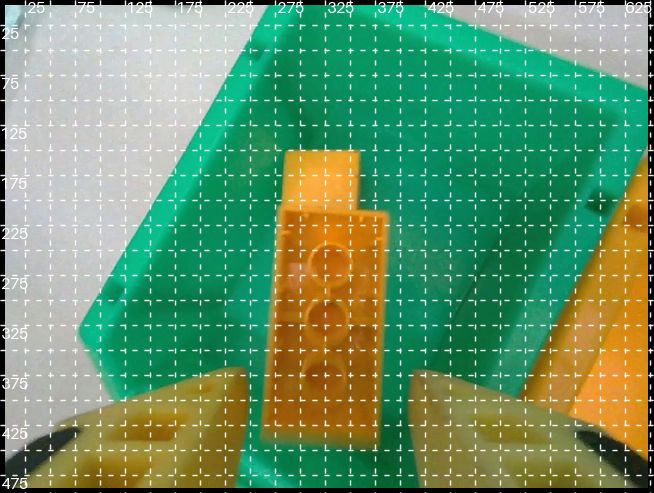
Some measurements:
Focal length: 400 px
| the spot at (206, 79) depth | 216 mm |
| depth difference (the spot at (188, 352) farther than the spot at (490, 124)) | 35 mm |
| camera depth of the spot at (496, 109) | 133 mm |
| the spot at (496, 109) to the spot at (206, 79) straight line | 156 mm |
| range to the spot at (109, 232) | 212 mm |
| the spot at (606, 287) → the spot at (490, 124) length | 70 mm |
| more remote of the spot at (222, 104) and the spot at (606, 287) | the spot at (222, 104) |
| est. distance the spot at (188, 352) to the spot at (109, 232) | 85 mm |
